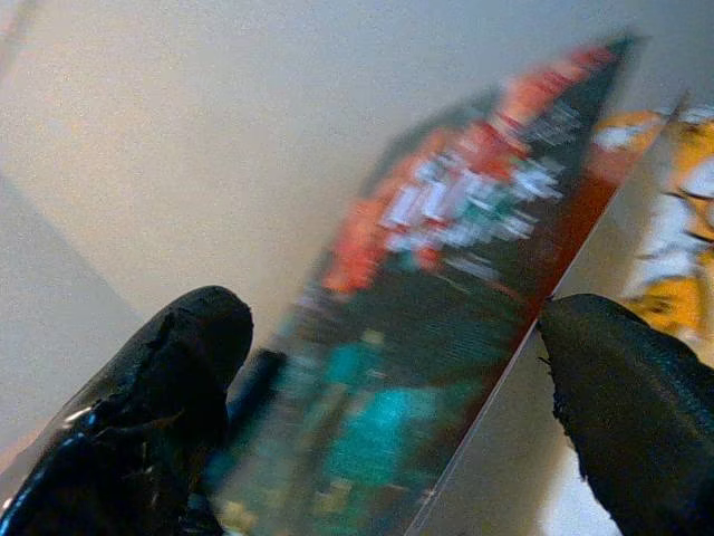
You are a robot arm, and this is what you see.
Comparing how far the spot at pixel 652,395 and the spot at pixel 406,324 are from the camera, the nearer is the spot at pixel 652,395.
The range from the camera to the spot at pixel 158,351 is 7.1 cm.
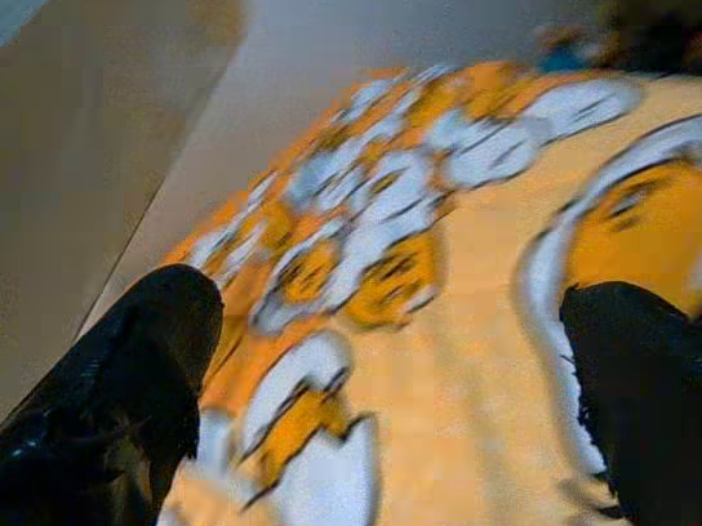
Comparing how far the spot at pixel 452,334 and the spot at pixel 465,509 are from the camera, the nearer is the spot at pixel 465,509.
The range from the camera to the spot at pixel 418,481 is 32.3 cm.
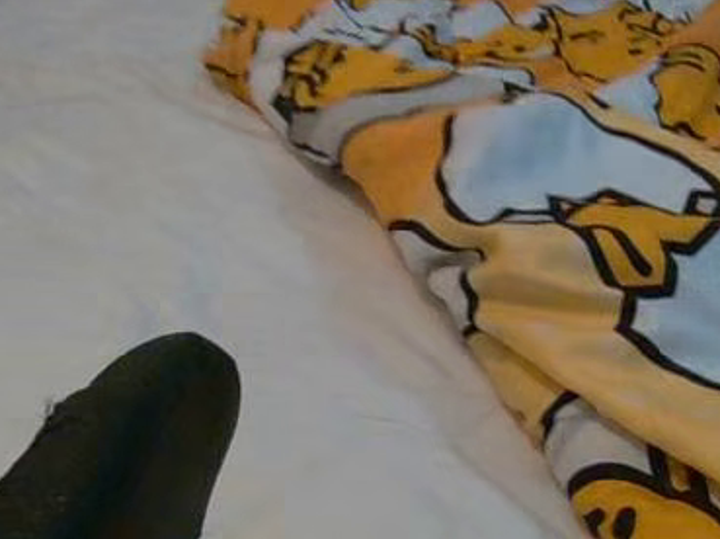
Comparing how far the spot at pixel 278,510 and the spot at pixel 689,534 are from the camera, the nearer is the spot at pixel 689,534.
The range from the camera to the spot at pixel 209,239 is 47.3 cm.
